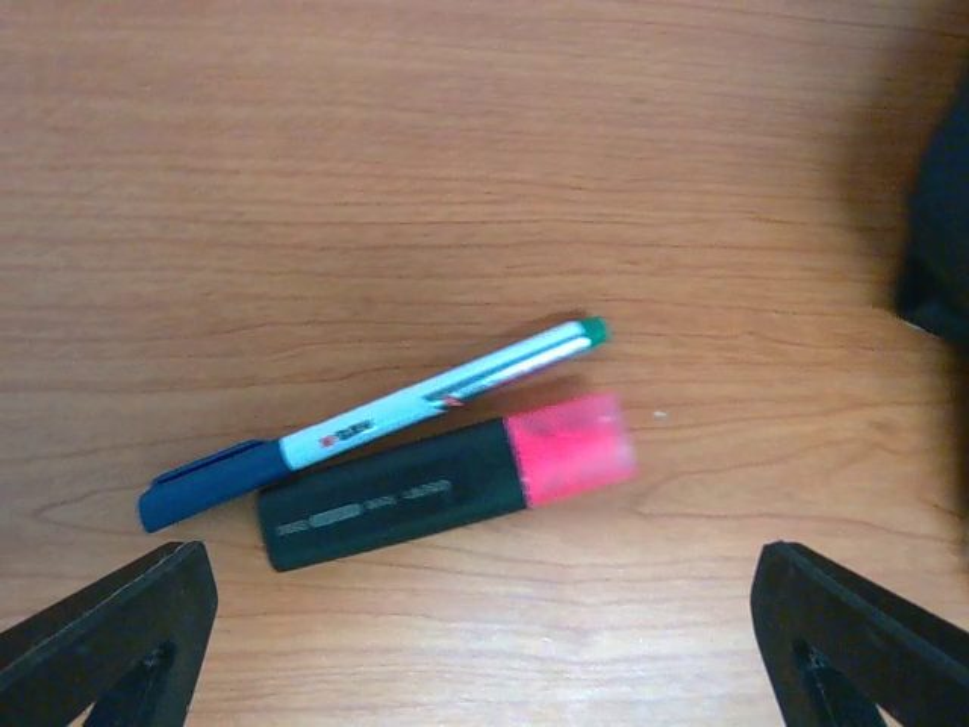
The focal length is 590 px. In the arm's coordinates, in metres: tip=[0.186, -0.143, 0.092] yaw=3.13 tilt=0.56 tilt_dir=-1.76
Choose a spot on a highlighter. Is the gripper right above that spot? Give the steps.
Highlighter: pixel (526, 461)
Where the gripper would land: (456, 522)
Offset right in the image ≈ 0.019 m
Offset up in the image ≈ 0.016 m
Image right, in the arm's axes = (cos(yaw), sin(yaw)) = (cos(3.13), sin(3.13)) = (-1.000, 0.012)
Image up, in the arm's axes = (-sin(yaw), cos(yaw)) = (-0.012, -1.000)
Move = offset right · image right + offset up · image up = 0.019 · (-1.000, 0.012) + 0.016 · (-0.012, -1.000) = (-0.019, -0.016) m
Goal = tip + move = (0.186, -0.143) + (-0.019, -0.016) = (0.167, -0.159) m
Distance to move = √((-0.019)² + (-0.016)²) = 0.025 m
Lined up (within 0.02 m)? 0.025 ≥ 0.02, so no
